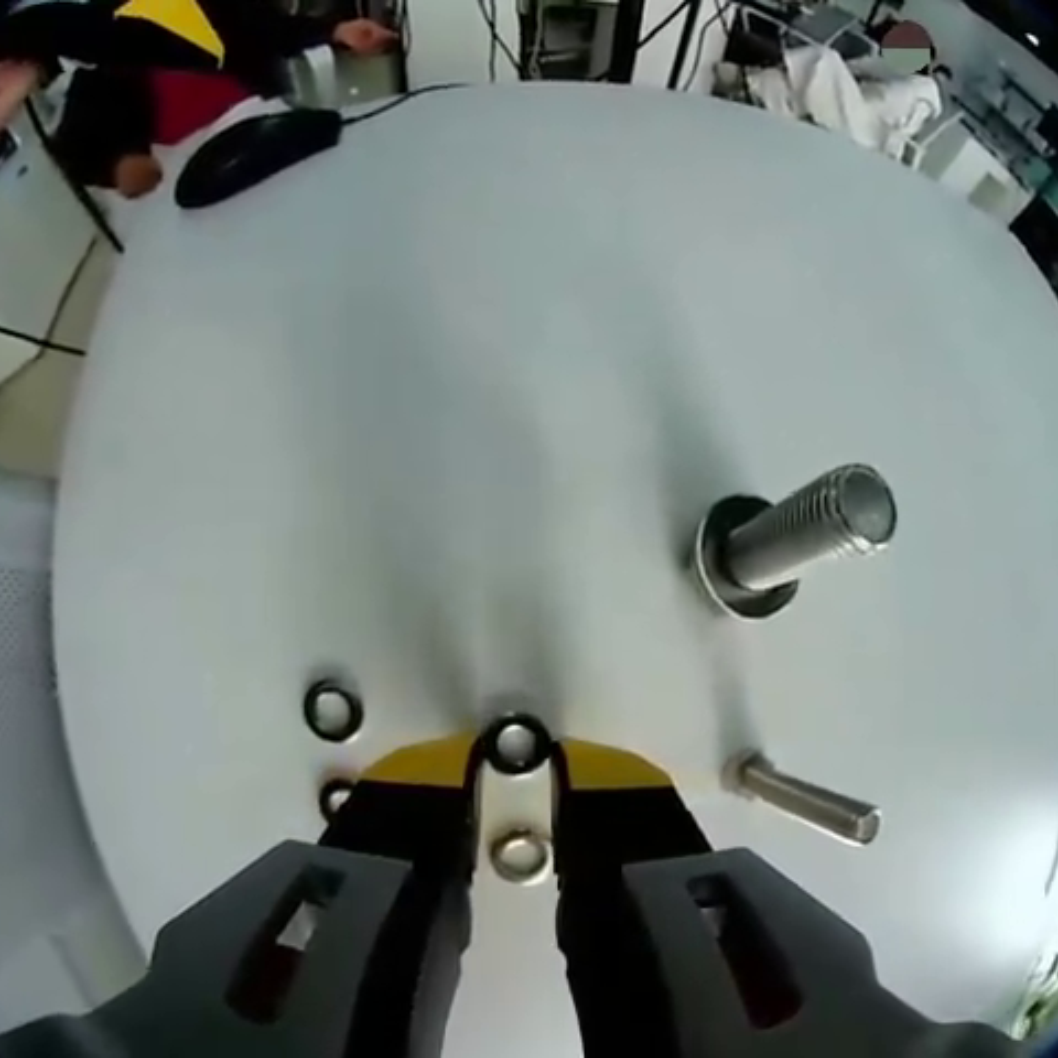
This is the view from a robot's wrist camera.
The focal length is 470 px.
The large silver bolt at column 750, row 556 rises 6.7 centimetres from the table.
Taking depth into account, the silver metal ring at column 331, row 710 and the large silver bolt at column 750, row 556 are 11.9 centimetres apart.
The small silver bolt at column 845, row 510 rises 6.7 centimetres from the table.
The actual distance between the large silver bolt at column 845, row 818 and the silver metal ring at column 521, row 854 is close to 8.7 centimetres.
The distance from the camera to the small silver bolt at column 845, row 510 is 6.7 centimetres.
